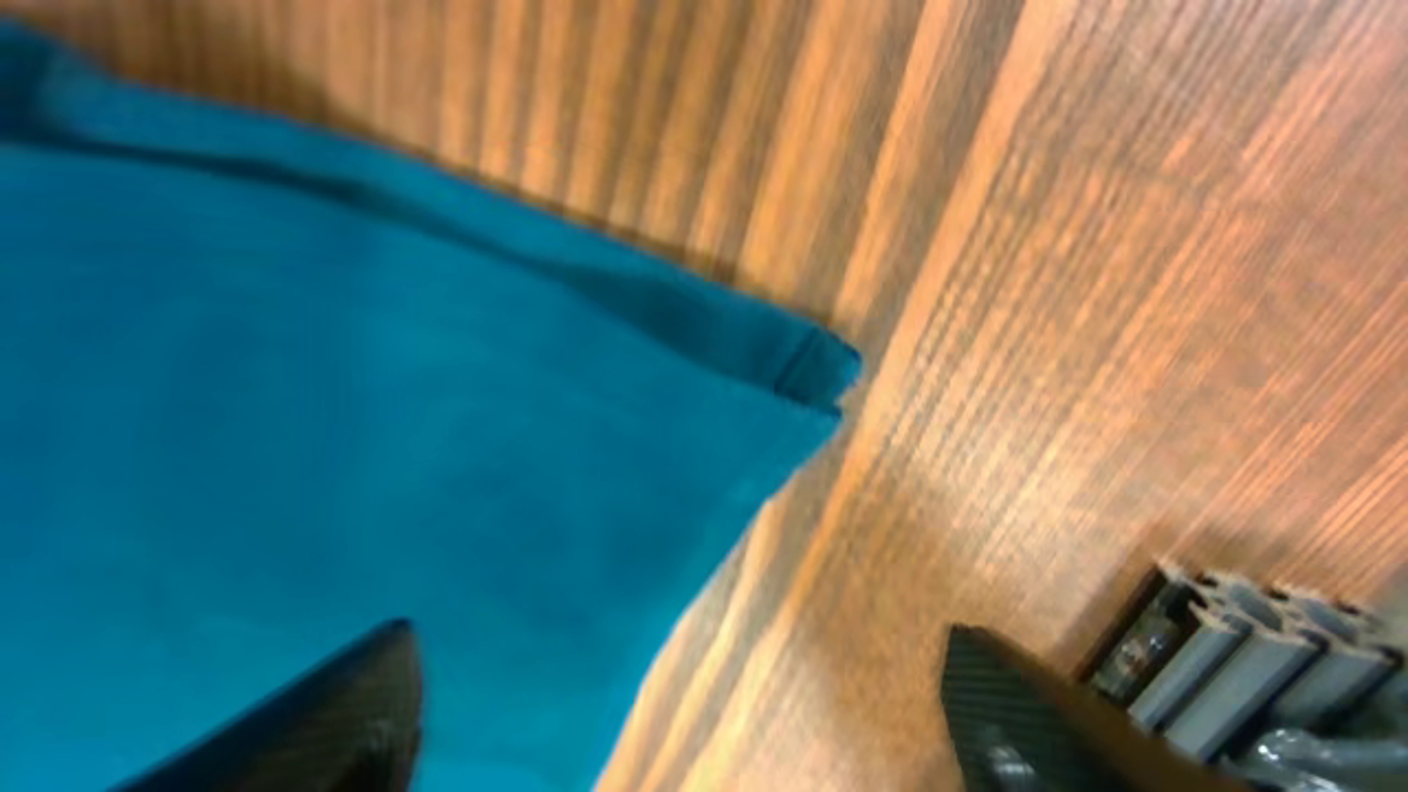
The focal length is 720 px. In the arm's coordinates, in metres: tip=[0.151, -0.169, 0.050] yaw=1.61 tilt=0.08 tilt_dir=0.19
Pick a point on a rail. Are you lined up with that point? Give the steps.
Rail: at (1233, 658)
Going straight down, the gripper lands at: (695, 413)
Error right in the image ≈ 0.122 m
Error up in the image ≈ -0.054 m
Image right, in the arm's axes = (cos(yaw), sin(yaw)) = (cos(1.61), sin(1.61)) = (-0.039, 0.999)
Image up, in the arm's axes = (-sin(yaw), cos(yaw)) = (-0.999, -0.039)
Move = error right × image right + error up × image up = 0.122 × (-0.039, 0.999) + (-0.054) × (-0.999, -0.039) = (0.049, 0.124) m
New position = tip + move = (0.151, -0.169) + (0.049, 0.124) = (0.200, -0.045) m
Length of the move = √(0.049² + 0.124²) = 0.133 m
Lined up (within 0.02 m)? 0.133 ≥ 0.02, so no
